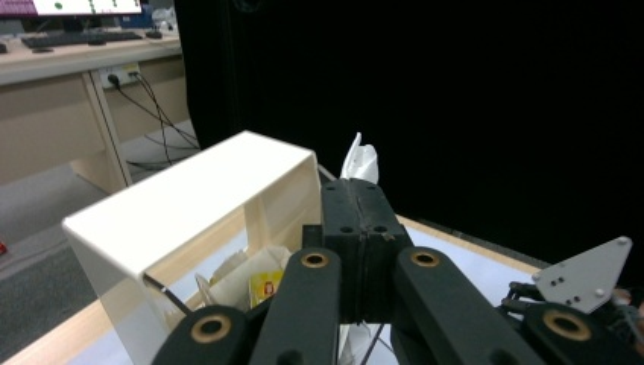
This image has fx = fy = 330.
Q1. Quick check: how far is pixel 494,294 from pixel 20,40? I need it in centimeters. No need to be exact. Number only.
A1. 189

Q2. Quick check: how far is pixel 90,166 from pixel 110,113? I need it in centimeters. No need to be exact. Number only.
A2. 47

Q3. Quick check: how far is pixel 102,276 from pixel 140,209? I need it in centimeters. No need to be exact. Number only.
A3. 4

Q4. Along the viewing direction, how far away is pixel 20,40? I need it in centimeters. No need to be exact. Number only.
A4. 136

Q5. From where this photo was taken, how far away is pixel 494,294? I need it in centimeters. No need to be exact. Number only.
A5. 44

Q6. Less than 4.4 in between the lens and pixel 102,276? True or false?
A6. false

